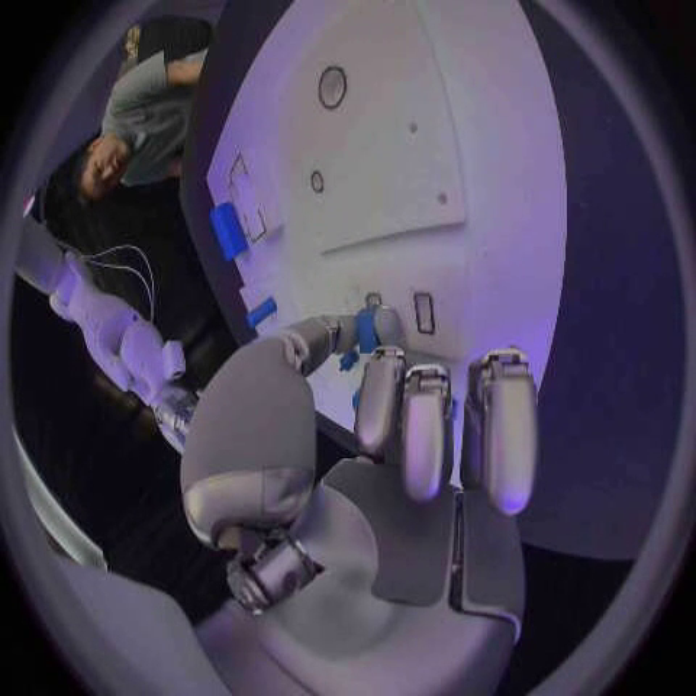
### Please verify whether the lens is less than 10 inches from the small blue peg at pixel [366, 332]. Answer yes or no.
yes

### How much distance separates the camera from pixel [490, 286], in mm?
about 88 millimeters

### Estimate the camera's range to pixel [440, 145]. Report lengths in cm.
about 6.7 centimeters

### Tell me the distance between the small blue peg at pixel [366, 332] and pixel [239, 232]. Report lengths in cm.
about 20.9 centimeters

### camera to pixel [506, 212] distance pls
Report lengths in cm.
about 6.7 centimeters

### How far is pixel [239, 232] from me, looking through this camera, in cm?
about 21.8 centimeters

